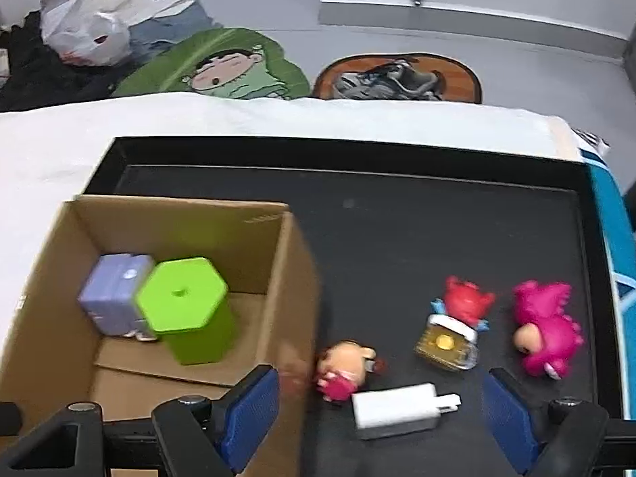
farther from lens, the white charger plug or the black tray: black tray
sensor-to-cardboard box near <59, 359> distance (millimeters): 276
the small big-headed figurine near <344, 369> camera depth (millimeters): 297
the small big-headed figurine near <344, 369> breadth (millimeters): 41
